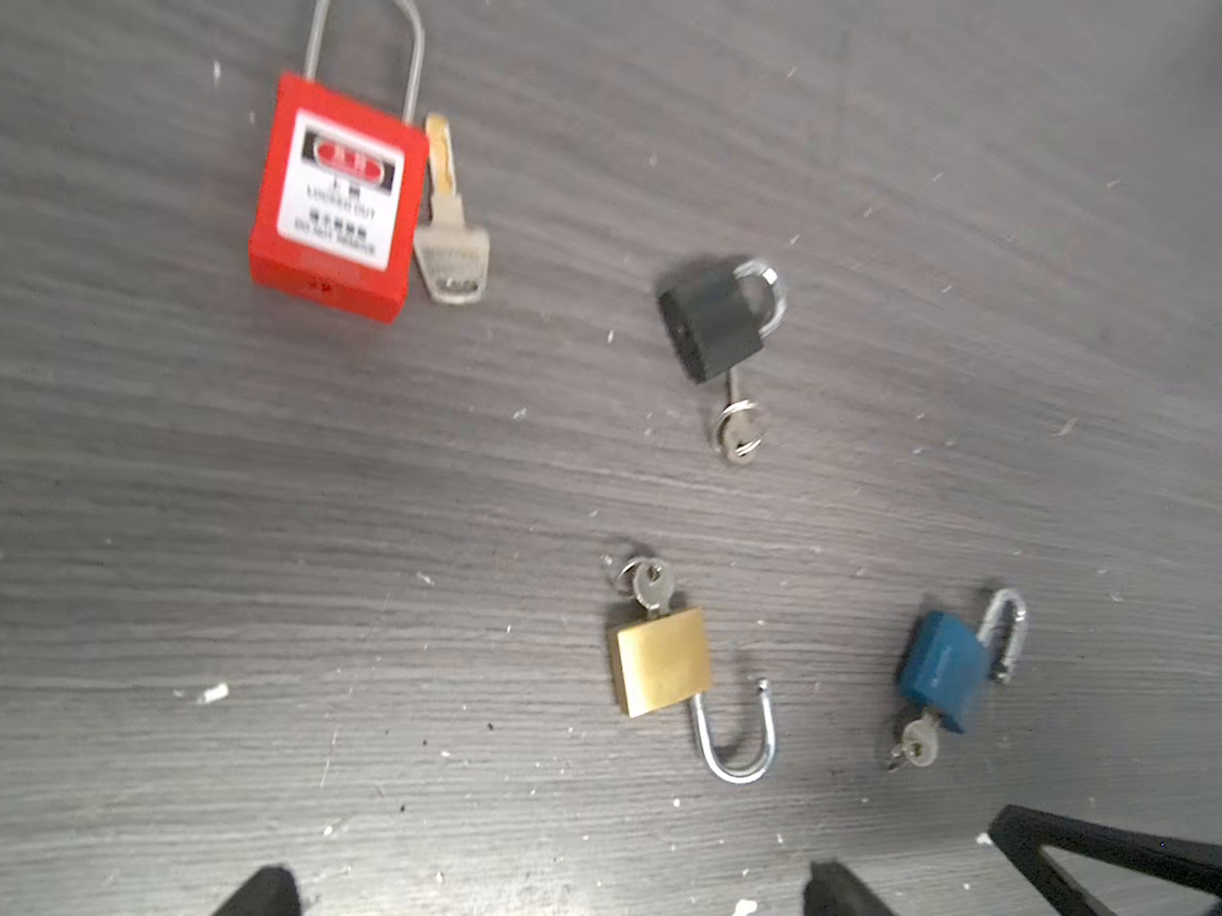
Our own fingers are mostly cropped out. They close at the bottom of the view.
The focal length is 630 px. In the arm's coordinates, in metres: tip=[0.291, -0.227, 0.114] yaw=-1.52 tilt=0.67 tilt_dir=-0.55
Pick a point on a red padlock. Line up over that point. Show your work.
Red padlock: at (334, 197)
Where the gripper would land: (397, 755)
Offset right in the image ≈ -0.023 m
Offset up in the image ≈ 0.138 m
Image right, in the arm's axes = (cos(yaw), sin(yaw)) = (cos(-1.52), sin(-1.52)) = (0.051, -0.999)
Image up, in the arm's axes = (-sin(yaw), cos(yaw)) = (0.999, 0.051)
Move = offset right × image right + offset up × image up = -0.023 × (0.051, -0.999) + 0.138 × (0.999, 0.051) = (0.137, 0.030) m
Target = tip + move = (0.291, -0.227) + (0.137, 0.030) = (0.428, -0.197) m
Distance to move = √(0.137² + 0.030²) = 0.140 m
Lined up already (within 0.02 m)? 0.140 ≥ 0.02, so no
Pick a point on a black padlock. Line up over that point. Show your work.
Black padlock: at (713, 320)
Where the gripper would land: (397, 755)
Offset right in the image ≈ 0.103 m
Offset up in the image ≈ 0.131 m
Image right, in the arm's axes = (cos(yaw), sin(yaw)) = (cos(-1.52), sin(-1.52)) = (0.051, -0.999)
Image up, in the arm's axes = (-sin(yaw), cos(yaw)) = (0.999, 0.051)
Move = offset right × image right + offset up × image up = 0.103 × (0.051, -0.999) + 0.131 × (0.999, 0.051) = (0.136, -0.096) m
Target = tip + move = (0.291, -0.227) + (0.136, -0.096) = (0.427, -0.323) m
Distance to move = √(0.136² + (-0.096)²) = 0.166 m
Lined up already (within 0.02 m)? 0.166 ≥ 0.02, so no
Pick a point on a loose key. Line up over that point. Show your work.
Loose key: at (448, 247)
Where the gripper would land: (397, 755)
Offset right in the image ≈ 0.012 m
Offset up in the image ≈ 0.142 m
Image right, in the arm's axes = (cos(yaw), sin(yaw)) = (cos(-1.52), sin(-1.52)) = (0.051, -0.999)
Image up, in the arm's axes = (-sin(yaw), cos(yaw)) = (0.999, 0.051)
Move = offset right × image right + offset up × image up = 0.012 × (0.051, -0.999) + 0.142 × (0.999, 0.051) = (0.142, -0.005) m
Target = tip + move = (0.291, -0.227) + (0.142, -0.005) = (0.433, -0.232) m
Distance to move = √(0.142² + (-0.005)²) = 0.142 m
Lined up already (within 0.02 m)? 0.142 ≥ 0.02, so no
